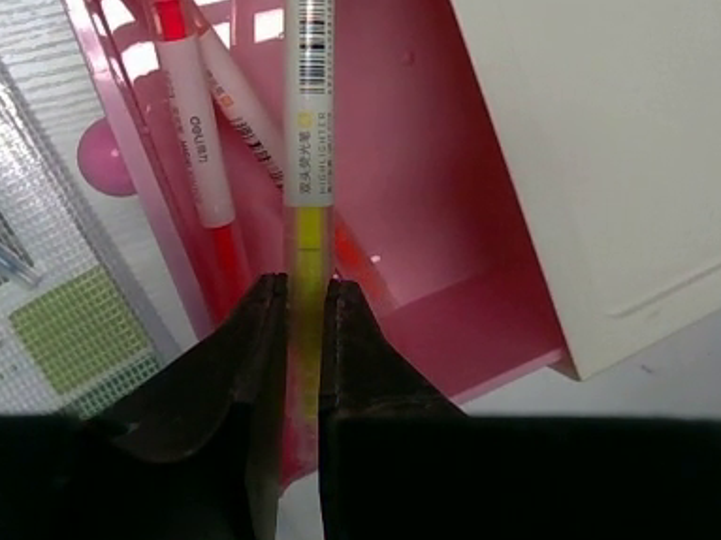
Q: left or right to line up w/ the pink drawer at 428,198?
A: Right.
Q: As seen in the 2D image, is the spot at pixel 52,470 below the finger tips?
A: Yes.
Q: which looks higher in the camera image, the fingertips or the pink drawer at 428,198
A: The pink drawer at 428,198.
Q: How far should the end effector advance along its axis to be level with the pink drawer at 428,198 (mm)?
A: Approximately 64 mm.
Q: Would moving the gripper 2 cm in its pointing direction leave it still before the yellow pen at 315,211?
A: No.
